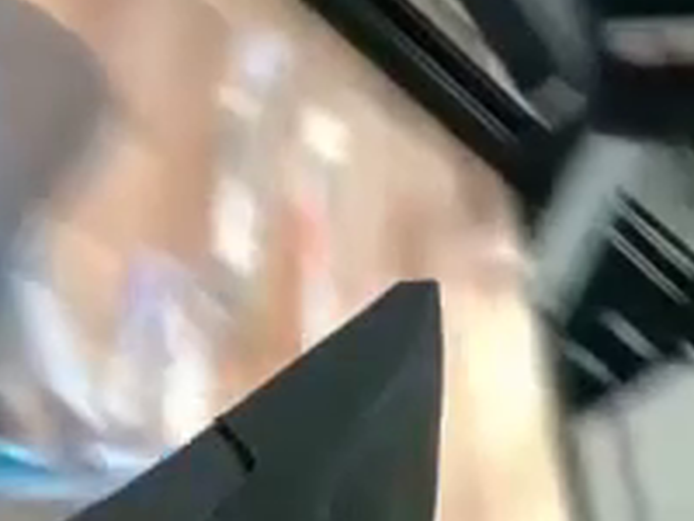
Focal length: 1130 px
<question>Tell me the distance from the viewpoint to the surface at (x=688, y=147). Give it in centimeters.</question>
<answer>It's 33.2 cm away.</answer>
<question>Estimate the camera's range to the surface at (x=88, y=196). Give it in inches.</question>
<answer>Roughly 16.5 in.</answer>
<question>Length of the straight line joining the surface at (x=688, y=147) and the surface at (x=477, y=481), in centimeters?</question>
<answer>Looks like 23.4 cm.</answer>
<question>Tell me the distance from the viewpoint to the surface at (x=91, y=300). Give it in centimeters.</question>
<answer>Roughly 39.4 cm from the viewpoint.</answer>
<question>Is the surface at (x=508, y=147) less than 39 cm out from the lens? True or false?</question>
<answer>False.</answer>
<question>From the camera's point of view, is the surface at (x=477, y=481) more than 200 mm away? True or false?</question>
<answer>True.</answer>
